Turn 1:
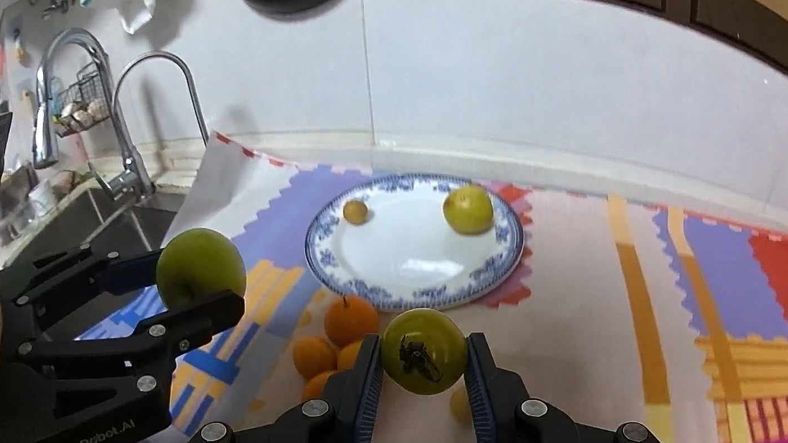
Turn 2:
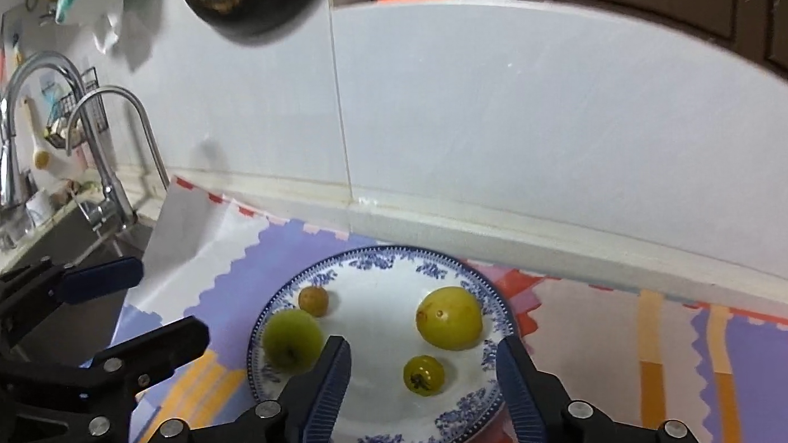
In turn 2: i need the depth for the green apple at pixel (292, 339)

About 22.4 cm.

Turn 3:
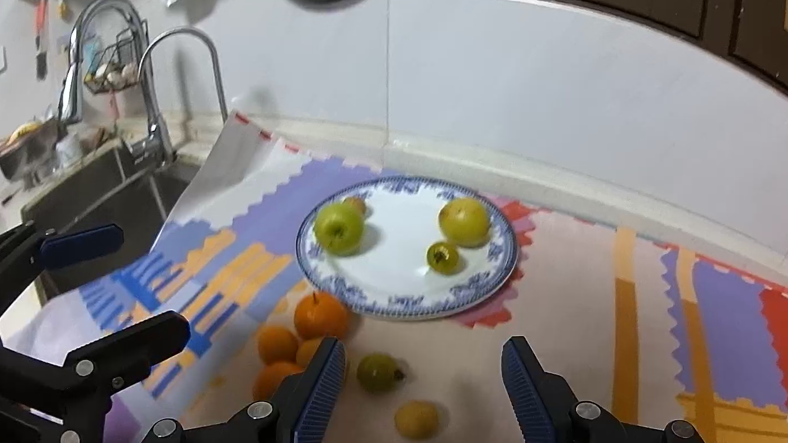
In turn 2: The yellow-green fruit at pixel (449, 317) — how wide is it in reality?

Roughly 4.8 cm.

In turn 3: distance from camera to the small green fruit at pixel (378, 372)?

Depth: 21.1 cm.

